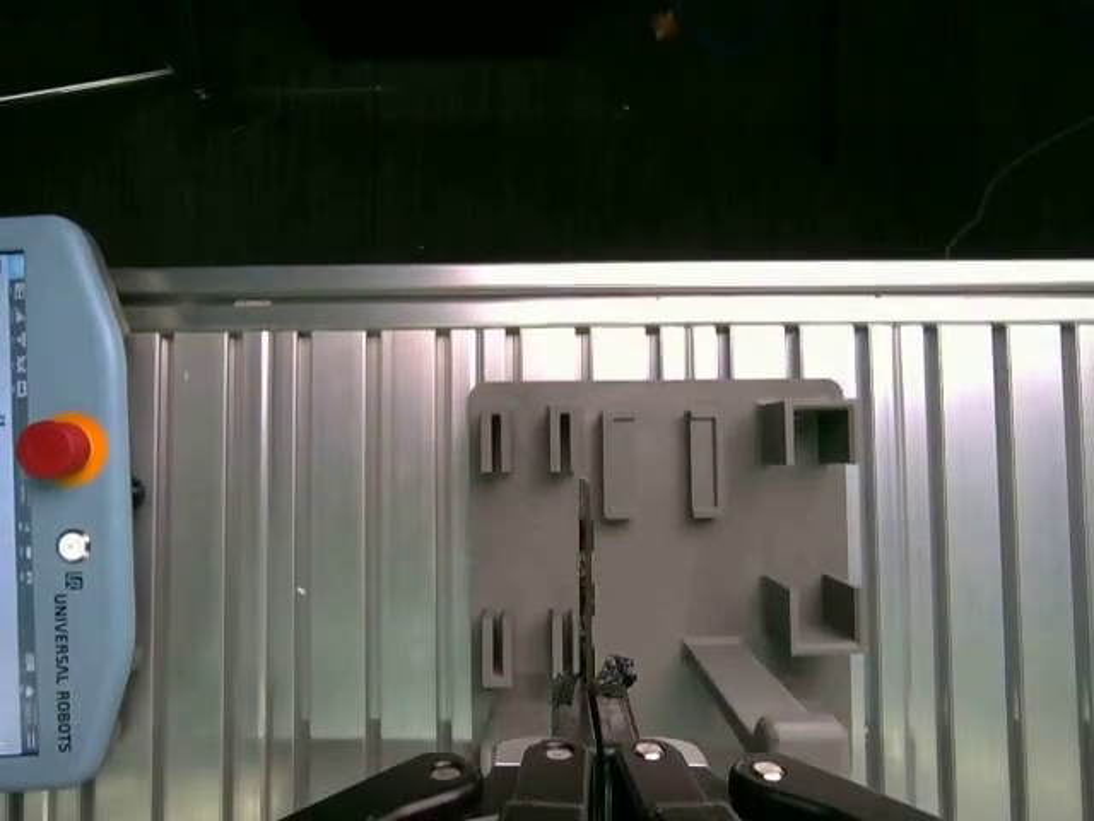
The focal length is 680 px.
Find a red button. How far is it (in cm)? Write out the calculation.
Pixel: (55, 448)
Endpoints: (52, 421), (52, 479)
Span in the image = 479 - 421 = 58 px
True span: about 2.8 cm
Depth = focal length * true span / span in the image = 680 * 2.8 / 58 = 32.8 cm
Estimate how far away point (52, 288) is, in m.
0.34
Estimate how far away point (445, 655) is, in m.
0.37
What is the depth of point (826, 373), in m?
0.38
